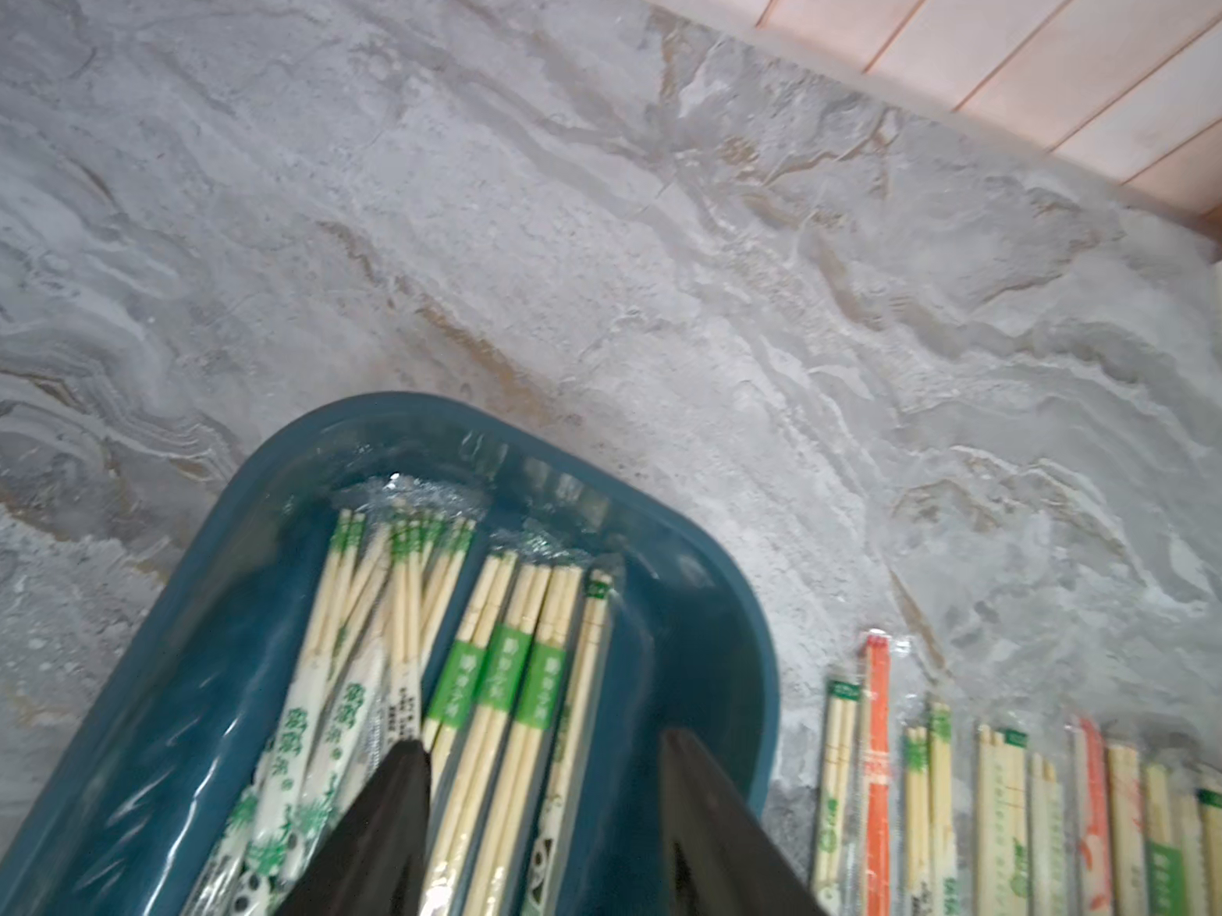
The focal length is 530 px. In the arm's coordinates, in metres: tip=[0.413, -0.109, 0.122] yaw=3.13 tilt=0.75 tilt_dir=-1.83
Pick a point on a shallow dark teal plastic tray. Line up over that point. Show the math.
Shallow dark teal plastic tray: pixel (111, 846)
Going straight down, the gripper lands at: (483, 681)
Gap right in the image ~ -0.108 m
Gap up in the image ~ -0.038 m
Image right, in the arm's axes = (cos(yaw), sin(yaw)) = (cos(3.13), sin(3.13)) = (-1.000, 0.012)
Image up, in the arm's axes = (-sin(yaw), cos(yaw)) = (-0.012, -1.000)
Move = gap right * image right + gap up * image up = -0.108 * (-1.000, 0.012) + (-0.038) * (-0.012, -1.000) = (0.108, 0.037) m
Target = tip + move = (0.413, -0.109) + (0.108, 0.037) = (0.521, -0.072) m
Length of the move = sqrt(0.108**2 + 0.037**2) = 0.114 m
Lined up before moving (within 0.02 m)? 0.114 >= 0.02, so no
